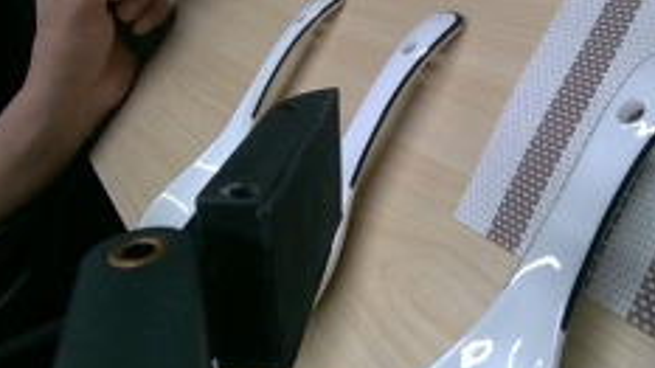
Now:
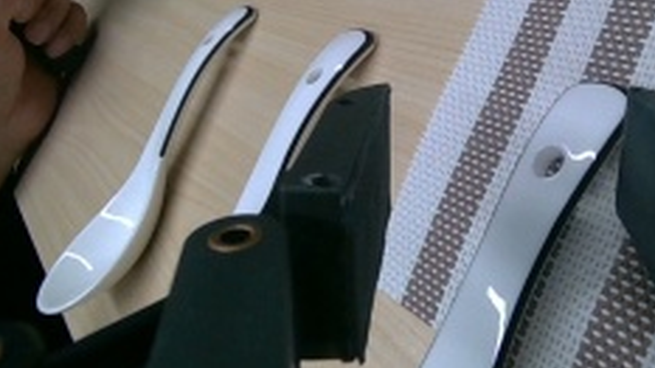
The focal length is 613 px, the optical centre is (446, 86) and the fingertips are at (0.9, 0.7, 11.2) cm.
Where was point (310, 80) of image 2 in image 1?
[405, 51]
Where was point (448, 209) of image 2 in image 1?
[533, 156]
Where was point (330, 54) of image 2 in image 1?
[421, 32]
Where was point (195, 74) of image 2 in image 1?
[286, 50]
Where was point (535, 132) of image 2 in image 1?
[616, 94]
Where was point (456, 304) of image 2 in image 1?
[540, 235]
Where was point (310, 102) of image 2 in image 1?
[402, 75]
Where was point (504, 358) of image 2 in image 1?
[583, 278]
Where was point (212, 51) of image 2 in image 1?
[302, 30]
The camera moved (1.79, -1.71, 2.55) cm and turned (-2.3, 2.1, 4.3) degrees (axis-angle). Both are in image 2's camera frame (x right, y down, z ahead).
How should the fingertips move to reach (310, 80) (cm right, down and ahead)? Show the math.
In image 1: (405, 51)
Lens distortion: small
With the camera's turn undone = (405, 51) rotated by (2.3, -2.1, -4.3) degrees = (379, 30)
Parallax in x = 379 - 310 = 69 px
Pixels from centre = 379 - 446 = -67 px
Depth = (focal length * move right - pixels from centre * move ahead) / parallax = (613 * 1.79 - (-67) * 2.55) / 69 = (1097.27 - (-170.85)) / 69 = 1268.12 / 69 = 18.4 cm
Right of the camera = (x - centre x) * depth / focal length = (310 - 446) * 18.4 / 613 = -4.1 cm
Down from the camera = (y - centre y) * depth / focal length = (80 - 86) * 18.4 / 613 = -0.2 cm
Offset = (right, down, depth) - fingertips = (-4.1, -0.2, 18.4) - (0.9, 0.7, 11.2) = (-5.0, -0.9, 7.2) cm
Between the fingers? no
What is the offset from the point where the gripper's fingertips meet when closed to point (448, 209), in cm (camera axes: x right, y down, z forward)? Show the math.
In image 1: (533, 156)
Lens distortion: small
With the camera's turn undone = (533, 156) rotated by (2.3, -2.1, -4.3) degrees = (514, 125)
Parallax in y = 125 - 209 = -84 px
Pixels from centre = 125 - 86 = 39 px
Depth = (focal length * move down - pixels from centre * move ahead) / parallax = (613 * (-1.71) - 39 * 2.55) / (-84) = (-1048.23 - 99.45) / (-84) = -1147.68 / (-84) = 13.7 cm
Right of the camera = (x - centre x) * depth / focal length = (448 - 446) * 13.7 / 613 = 0.0 cm
Down from the camera = (y - centre y) * depth / focal length = (209 - 86) * 13.7 / 613 = 2.7 cm
Offset = (right, down, depth) - fingertips = (0.0, 2.7, 13.7) - (0.9, 0.7, 11.2) = (-0.9, 2.0, 2.5) cm
Between the fingers? no
